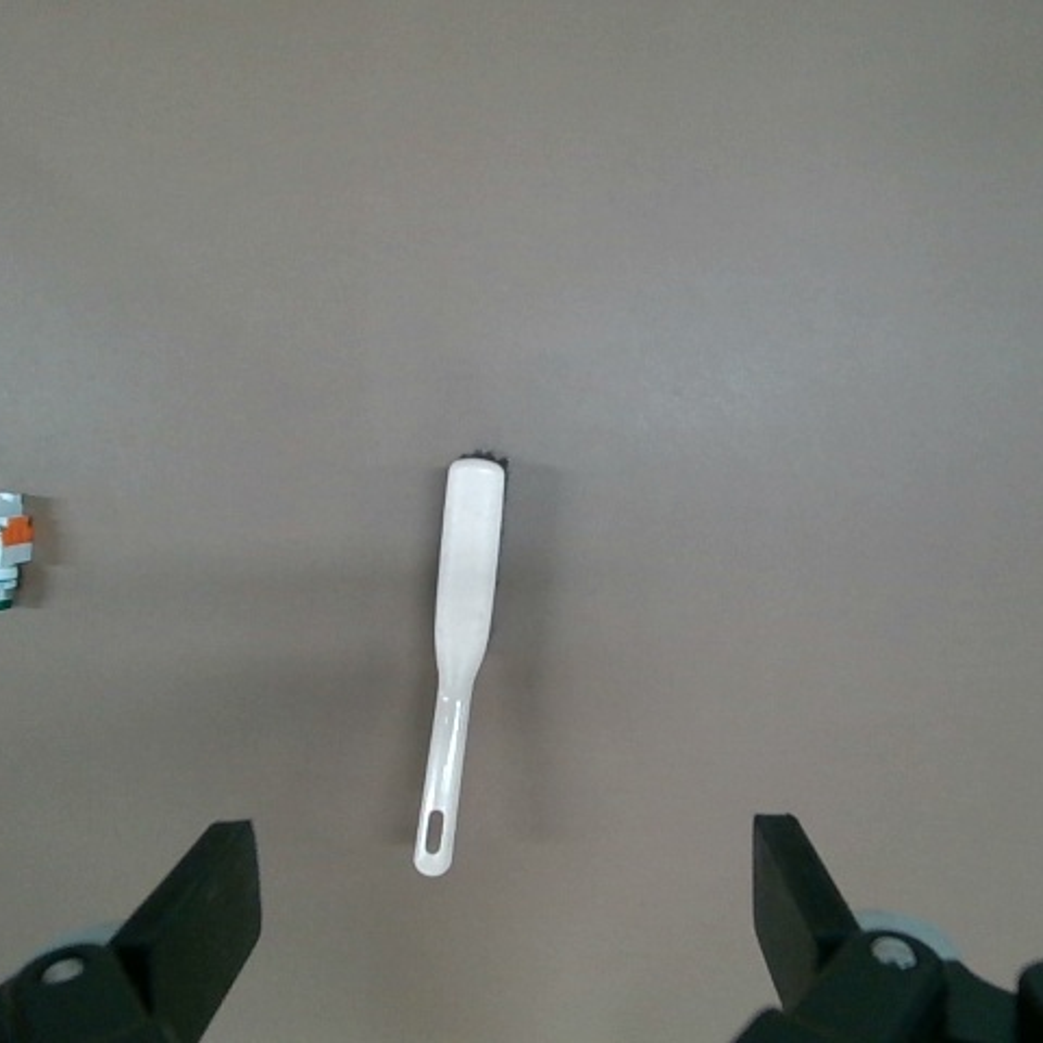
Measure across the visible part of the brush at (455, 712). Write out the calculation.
Real size ≈ 27.9 cm
Edge pixels: (442, 873), (477, 460)
Size in pixels = √((477 − 442)² + (873 − 460)²) = 414 px
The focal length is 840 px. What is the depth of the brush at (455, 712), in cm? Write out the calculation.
Distance from the camera = focal length × real size ÷ size in pixels = 840 × 27.9 ÷ 414 = 56.6 cm
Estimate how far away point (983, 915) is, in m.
0.637
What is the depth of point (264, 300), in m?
0.597
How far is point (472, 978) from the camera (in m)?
0.643
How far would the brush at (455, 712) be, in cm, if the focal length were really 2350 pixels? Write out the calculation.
Distance from the camera = focal length × real size ÷ size in pixels = 2350 × 27.9 ÷ 414 = 158.4 cm
